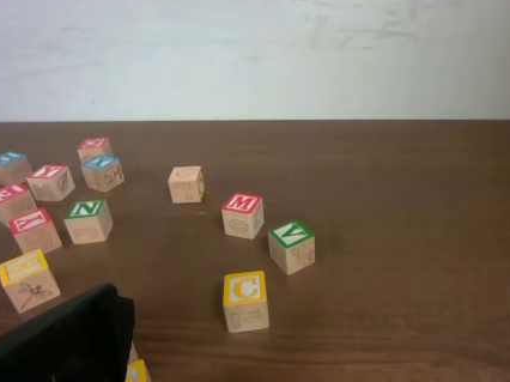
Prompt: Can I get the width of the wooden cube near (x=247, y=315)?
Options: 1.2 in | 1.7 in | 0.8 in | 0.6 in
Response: 1.2 in

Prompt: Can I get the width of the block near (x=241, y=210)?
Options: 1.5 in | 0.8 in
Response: 1.5 in

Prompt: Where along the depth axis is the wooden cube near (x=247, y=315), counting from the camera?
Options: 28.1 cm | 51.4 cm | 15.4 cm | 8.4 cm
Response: 28.1 cm

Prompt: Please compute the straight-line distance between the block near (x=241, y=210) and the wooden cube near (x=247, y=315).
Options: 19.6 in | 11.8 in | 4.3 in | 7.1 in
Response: 4.3 in

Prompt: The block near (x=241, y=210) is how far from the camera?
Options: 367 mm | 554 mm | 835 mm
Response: 367 mm

